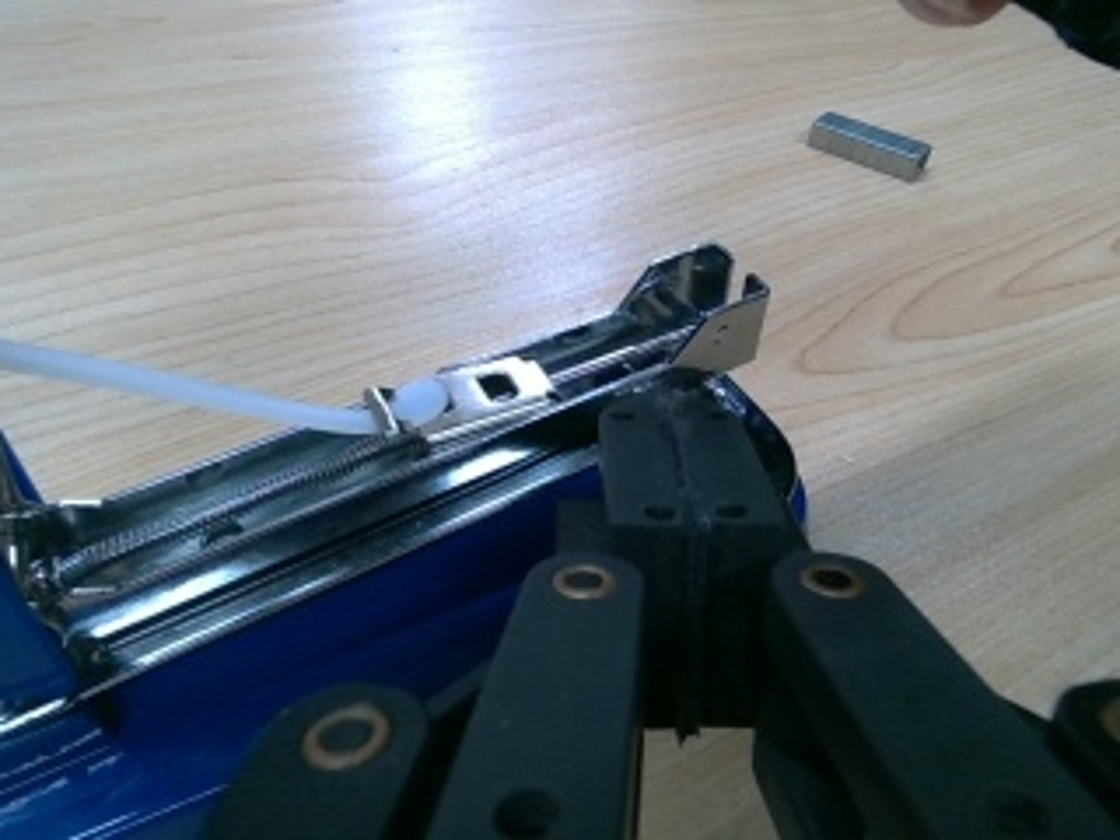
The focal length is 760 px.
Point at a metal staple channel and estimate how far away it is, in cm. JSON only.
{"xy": [421, 435], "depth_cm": 9.7}
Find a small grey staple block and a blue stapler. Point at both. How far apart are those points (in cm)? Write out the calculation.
Small grey staple block: pixel (866, 148), depth: about 23.5 cm
Blue stapler: pixel (243, 579), depth: about 9.1 cm
Difference across the image: about 16.5 cm
Depth difference = 23.5 - 9.1 = 14.4 cm
Total distance = sqrt(difference across the image^2 + depth difference^2) = sqrt(16.5^2 + 14.4^2) = 21.9 cm
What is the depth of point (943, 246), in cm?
20.5
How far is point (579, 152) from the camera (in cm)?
23.3
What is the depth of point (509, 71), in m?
0.276
